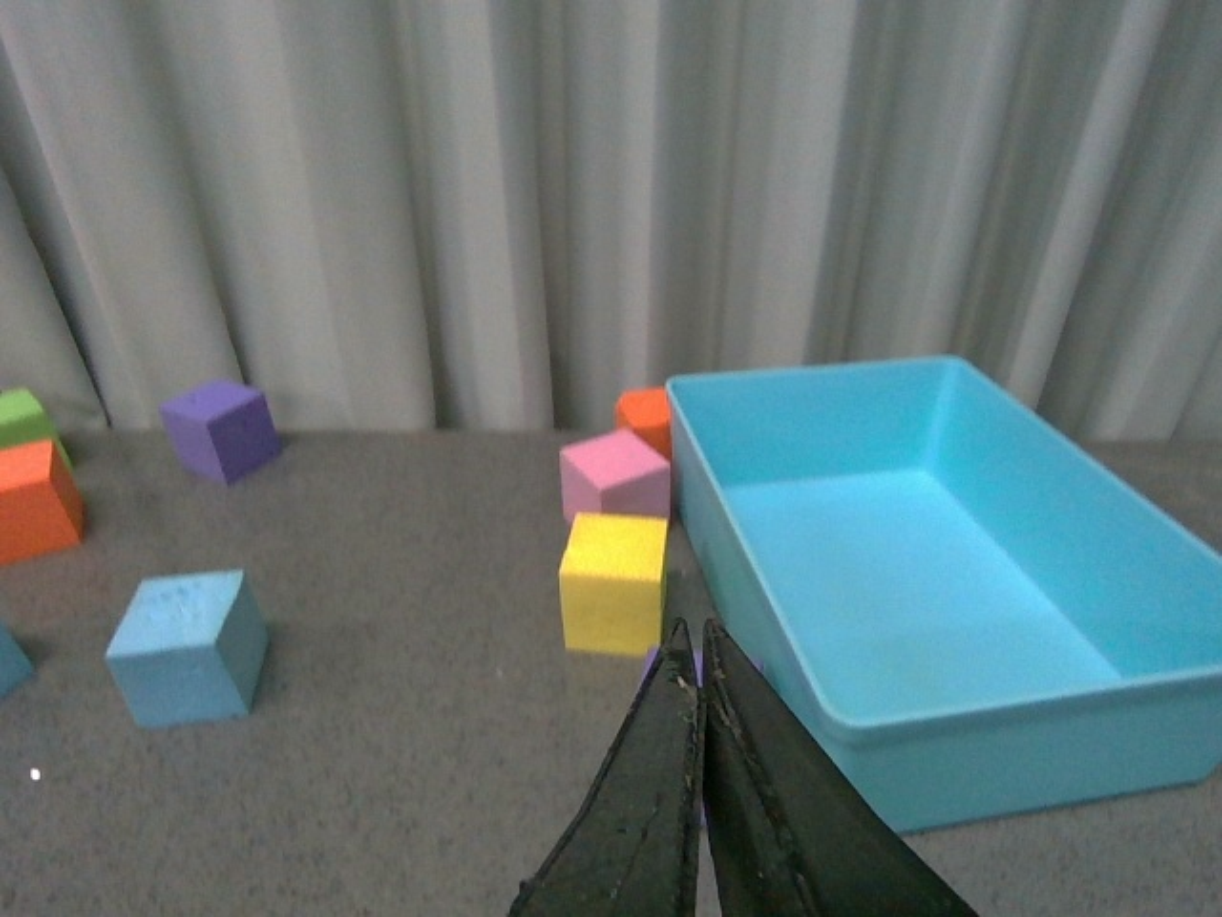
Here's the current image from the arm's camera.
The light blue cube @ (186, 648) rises 0.062m from the table.
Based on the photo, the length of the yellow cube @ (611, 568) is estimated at 0.084m.
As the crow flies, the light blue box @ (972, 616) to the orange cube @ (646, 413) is 0.275m.
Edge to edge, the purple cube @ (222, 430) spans 0.085m.
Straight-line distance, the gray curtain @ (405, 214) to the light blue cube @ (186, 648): 0.382m.
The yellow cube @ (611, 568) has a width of 0.060m.
